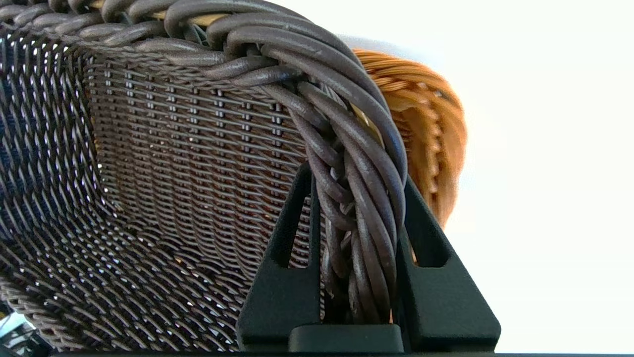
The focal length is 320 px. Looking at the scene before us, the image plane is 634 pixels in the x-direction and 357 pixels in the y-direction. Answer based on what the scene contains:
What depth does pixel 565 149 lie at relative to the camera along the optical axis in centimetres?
22.6

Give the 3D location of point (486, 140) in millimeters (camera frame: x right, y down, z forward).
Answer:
(132, -31, 249)

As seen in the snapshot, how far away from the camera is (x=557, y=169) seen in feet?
0.764

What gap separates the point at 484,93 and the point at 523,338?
231 mm

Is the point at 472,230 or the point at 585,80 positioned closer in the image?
the point at 585,80

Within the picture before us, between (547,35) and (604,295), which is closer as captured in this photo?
(547,35)

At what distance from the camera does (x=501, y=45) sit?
0.221 metres

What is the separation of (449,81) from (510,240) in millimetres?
144

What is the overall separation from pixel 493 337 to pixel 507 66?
21.8 centimetres

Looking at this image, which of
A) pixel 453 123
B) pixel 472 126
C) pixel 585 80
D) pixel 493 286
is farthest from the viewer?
pixel 493 286

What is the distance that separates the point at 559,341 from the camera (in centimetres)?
28.2

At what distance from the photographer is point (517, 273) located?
0.277 metres

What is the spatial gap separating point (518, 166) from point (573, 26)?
3.83 inches

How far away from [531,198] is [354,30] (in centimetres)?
19.4

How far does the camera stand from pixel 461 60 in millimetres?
236

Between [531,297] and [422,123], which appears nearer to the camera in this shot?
[422,123]

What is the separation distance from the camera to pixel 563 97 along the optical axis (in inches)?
8.49

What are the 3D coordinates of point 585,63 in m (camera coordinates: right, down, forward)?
(0.172, -0.075, 0.204)

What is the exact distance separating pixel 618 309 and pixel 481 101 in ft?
0.642

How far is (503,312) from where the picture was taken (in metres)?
0.297

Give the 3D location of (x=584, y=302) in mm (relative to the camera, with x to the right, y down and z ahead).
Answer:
(218, 100, 259)

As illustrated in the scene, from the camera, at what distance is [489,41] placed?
0.224 m

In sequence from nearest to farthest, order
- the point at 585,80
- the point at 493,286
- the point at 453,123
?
1. the point at 453,123
2. the point at 585,80
3. the point at 493,286
